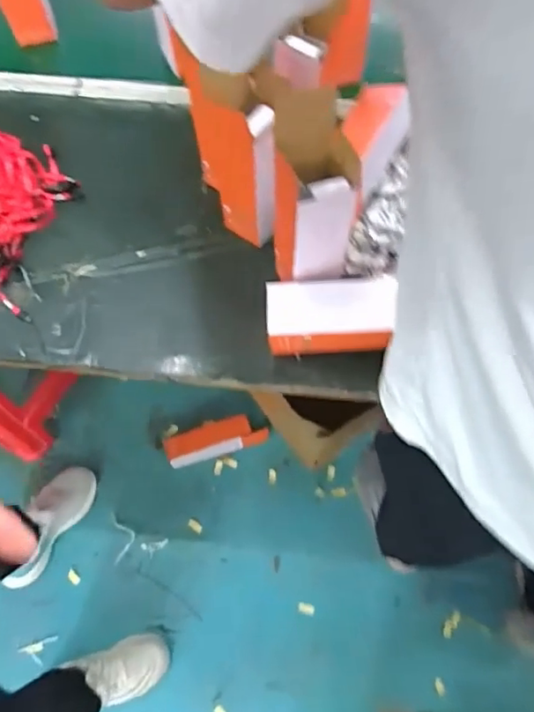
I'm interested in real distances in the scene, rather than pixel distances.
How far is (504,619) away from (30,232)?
47.65 inches

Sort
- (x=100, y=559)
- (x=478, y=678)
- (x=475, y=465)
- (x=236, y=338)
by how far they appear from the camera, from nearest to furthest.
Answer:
1. (x=475, y=465)
2. (x=236, y=338)
3. (x=478, y=678)
4. (x=100, y=559)

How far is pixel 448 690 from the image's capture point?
118.2cm

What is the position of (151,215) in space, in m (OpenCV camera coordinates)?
(-0.153, -0.186, 0.729)

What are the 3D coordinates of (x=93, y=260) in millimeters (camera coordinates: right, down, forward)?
(-222, -122, 708)

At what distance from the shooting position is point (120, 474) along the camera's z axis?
4.543ft

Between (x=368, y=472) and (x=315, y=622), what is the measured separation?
36.1cm

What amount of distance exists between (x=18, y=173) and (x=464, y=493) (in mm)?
675

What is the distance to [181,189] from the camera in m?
0.740

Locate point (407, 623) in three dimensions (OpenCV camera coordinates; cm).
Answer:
(32.9, 62.6, 129.3)

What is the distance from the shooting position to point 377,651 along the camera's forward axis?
1215 millimetres

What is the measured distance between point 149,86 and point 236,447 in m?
0.828

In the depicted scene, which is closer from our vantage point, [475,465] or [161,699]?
[475,465]

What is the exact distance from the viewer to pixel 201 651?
1254 mm

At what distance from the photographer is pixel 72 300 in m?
0.684

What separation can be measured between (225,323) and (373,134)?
0.975 ft

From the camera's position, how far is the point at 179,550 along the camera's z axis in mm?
1310

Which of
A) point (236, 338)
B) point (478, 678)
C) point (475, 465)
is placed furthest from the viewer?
point (478, 678)

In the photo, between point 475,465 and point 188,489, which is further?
point 188,489

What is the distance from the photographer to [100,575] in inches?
51.04

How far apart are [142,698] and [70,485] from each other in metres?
0.496

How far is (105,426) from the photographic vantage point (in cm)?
143.7

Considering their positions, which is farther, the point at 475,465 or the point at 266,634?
the point at 266,634
